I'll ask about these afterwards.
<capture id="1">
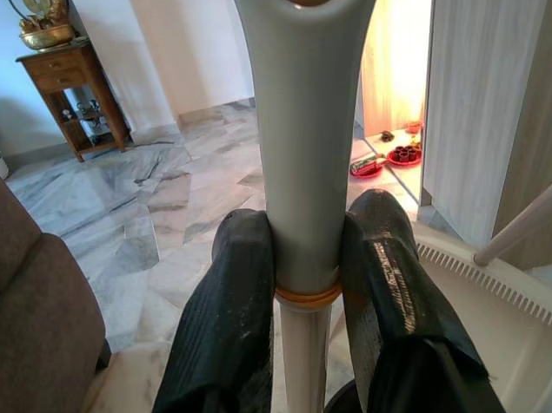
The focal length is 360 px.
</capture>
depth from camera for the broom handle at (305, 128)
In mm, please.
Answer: 72
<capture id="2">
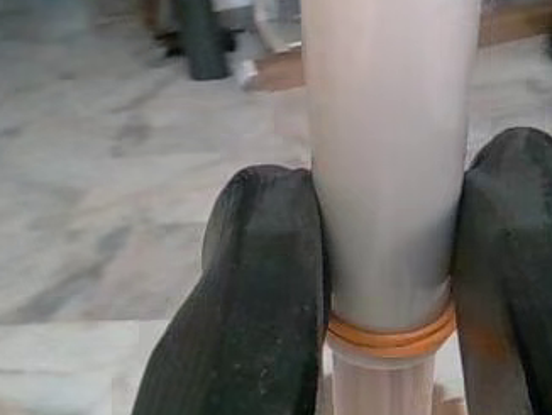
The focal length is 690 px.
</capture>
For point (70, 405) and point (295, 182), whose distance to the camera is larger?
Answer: point (70, 405)
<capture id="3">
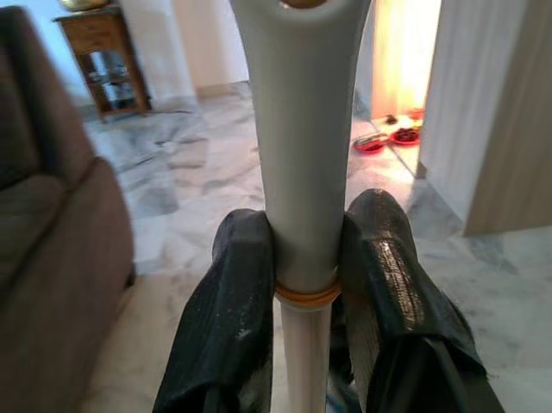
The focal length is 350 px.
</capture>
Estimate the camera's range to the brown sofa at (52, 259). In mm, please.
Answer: 783
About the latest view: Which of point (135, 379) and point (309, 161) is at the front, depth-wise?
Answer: point (309, 161)
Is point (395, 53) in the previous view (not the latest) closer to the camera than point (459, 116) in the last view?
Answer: yes
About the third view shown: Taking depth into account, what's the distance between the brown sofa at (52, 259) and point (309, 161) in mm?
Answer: 884
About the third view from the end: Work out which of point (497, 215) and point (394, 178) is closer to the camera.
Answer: point (497, 215)
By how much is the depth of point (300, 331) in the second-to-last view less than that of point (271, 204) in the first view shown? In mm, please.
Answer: 22
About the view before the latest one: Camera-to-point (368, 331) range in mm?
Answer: 101
